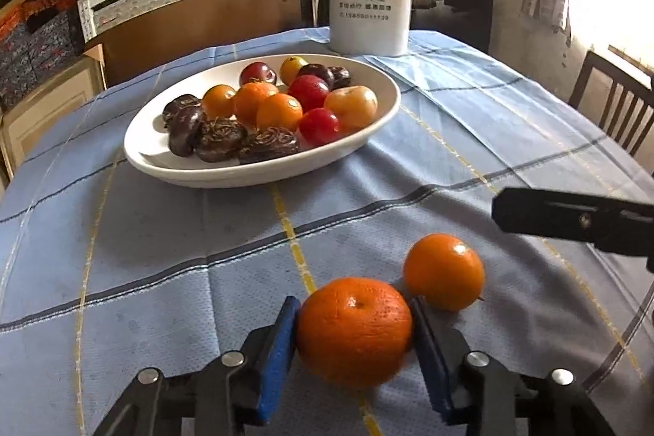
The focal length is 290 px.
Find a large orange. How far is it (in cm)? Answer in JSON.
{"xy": [354, 325], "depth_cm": 9.4}
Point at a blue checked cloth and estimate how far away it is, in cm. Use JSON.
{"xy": [111, 272], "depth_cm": 14.5}
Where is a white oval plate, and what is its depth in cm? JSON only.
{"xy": [145, 141], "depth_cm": 20.8}
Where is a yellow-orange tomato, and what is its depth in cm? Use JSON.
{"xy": [277, 111], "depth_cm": 19.7}
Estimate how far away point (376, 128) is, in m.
0.18
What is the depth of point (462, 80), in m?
0.36
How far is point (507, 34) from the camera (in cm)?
111.8
